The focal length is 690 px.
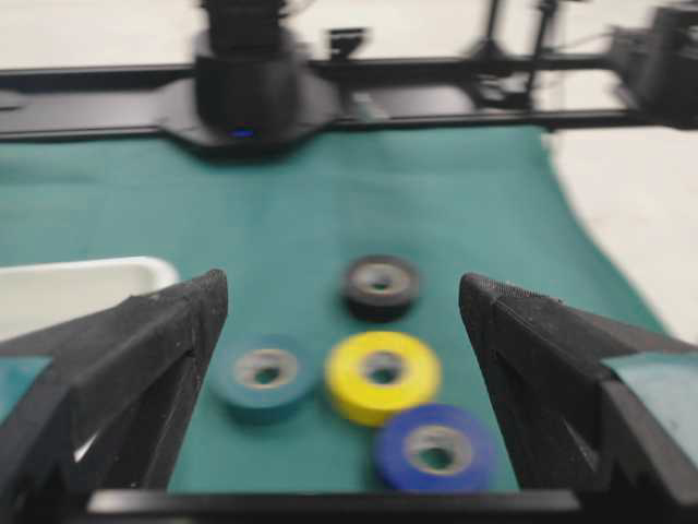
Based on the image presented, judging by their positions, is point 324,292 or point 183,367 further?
point 324,292

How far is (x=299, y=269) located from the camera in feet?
2.011

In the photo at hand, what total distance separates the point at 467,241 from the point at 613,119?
33.3 centimetres

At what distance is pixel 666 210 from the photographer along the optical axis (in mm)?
2293

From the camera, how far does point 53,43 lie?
2.731 m

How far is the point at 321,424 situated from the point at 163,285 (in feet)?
0.529

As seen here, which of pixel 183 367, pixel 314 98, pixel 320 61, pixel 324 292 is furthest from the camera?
pixel 320 61

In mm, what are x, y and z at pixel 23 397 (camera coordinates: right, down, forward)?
(-41, 18, 90)

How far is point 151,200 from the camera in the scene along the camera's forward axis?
0.692m

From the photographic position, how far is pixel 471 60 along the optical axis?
0.940 metres

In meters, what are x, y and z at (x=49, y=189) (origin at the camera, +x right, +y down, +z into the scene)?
(-0.295, -0.068, 0.705)

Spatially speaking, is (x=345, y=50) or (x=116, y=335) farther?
(x=345, y=50)

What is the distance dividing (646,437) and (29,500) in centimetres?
7.8

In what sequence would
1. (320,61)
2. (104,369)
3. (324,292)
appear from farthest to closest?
(320,61)
(324,292)
(104,369)

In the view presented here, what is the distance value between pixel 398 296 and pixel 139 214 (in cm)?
27.8

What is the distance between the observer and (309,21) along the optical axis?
9.125ft

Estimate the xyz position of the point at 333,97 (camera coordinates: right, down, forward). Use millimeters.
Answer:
(-7, -191, 833)

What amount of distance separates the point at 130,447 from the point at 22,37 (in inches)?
120.72

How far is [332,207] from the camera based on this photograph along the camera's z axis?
688 millimetres

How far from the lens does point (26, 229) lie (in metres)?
0.650

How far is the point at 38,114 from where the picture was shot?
2.707 ft

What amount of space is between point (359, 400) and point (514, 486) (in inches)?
4.50

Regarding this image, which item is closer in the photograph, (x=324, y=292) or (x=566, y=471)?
(x=566, y=471)
